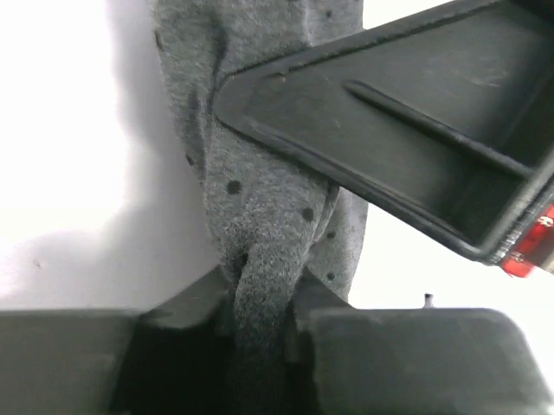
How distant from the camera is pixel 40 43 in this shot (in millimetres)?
102

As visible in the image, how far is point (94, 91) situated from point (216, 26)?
2.00 inches

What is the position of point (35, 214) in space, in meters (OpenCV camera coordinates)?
(-0.075, 0.001, 0.103)

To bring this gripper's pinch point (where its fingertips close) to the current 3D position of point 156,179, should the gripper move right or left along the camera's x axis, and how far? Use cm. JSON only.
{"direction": "left", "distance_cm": 4.5}

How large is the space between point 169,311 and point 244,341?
0.023 meters

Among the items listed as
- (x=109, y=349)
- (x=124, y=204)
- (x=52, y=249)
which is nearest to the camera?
(x=109, y=349)

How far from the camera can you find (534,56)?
79mm

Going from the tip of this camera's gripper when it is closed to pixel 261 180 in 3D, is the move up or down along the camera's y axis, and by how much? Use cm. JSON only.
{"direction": "up", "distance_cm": 2.5}

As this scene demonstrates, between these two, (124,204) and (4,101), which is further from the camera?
(124,204)

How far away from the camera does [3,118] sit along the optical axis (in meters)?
0.095

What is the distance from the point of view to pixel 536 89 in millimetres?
81

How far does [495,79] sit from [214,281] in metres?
0.090

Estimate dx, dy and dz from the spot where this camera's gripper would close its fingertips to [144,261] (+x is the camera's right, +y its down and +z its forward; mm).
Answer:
(-49, 4, -13)

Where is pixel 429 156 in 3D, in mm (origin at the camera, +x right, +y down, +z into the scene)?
(39, -15, 87)

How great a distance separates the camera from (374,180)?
8.9 cm

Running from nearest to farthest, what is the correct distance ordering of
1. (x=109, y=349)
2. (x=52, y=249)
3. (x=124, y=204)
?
(x=109, y=349)
(x=52, y=249)
(x=124, y=204)

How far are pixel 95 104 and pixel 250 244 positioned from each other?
7.7cm

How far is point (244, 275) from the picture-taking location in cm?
8.9

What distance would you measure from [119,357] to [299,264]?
6.2 centimetres

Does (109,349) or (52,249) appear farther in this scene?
(52,249)

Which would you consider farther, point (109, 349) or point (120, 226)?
point (120, 226)

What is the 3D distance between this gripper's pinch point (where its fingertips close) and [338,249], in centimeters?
4.8

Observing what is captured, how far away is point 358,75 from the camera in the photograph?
0.083 m

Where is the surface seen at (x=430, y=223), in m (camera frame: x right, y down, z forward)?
(0.038, 0.003, 0.085)

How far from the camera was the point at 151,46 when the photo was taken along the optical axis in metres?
0.134

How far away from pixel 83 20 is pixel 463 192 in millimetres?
130

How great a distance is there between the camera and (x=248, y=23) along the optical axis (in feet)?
0.305
